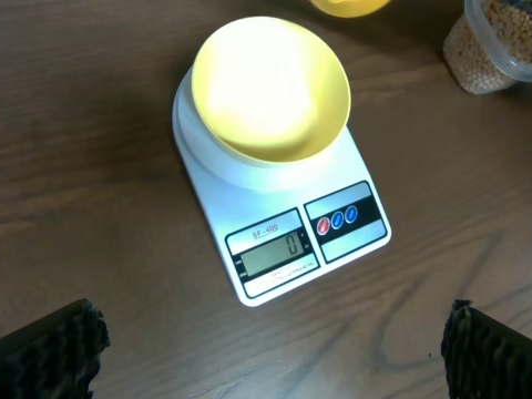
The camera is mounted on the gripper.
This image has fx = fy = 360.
- Is the tool tip closer to the pale yellow bowl at <268, 77> or the white scale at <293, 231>?
- The white scale.
